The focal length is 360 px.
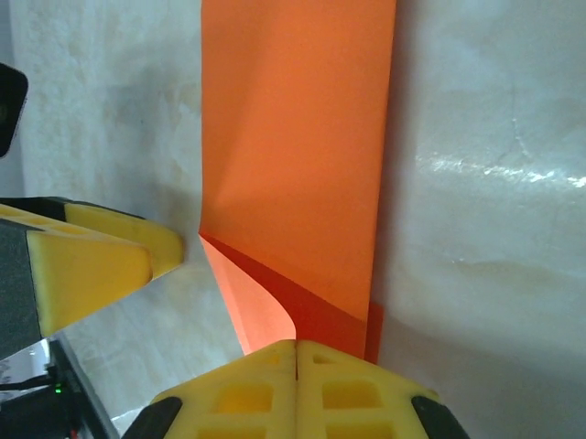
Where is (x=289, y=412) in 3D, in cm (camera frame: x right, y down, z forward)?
(-0.1, 3.2, 6.0)

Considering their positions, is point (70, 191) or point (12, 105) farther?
point (70, 191)

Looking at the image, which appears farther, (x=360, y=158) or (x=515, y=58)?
(x=360, y=158)

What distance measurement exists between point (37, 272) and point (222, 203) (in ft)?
0.226

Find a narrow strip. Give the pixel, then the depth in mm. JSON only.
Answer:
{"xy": [293, 137], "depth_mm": 117}

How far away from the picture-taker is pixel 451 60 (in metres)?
0.081

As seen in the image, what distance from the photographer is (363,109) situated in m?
0.096

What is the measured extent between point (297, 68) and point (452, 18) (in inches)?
1.88

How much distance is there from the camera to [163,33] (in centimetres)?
17.5

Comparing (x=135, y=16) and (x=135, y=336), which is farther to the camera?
(x=135, y=336)

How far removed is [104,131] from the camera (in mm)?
251

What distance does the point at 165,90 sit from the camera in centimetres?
18.0

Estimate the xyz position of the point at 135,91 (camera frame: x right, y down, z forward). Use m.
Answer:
(-0.091, -0.076, 0.206)

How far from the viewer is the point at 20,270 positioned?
0.114 metres

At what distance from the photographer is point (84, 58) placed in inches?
10.52

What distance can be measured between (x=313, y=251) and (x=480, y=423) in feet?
0.204

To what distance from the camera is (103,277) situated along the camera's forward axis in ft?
0.413
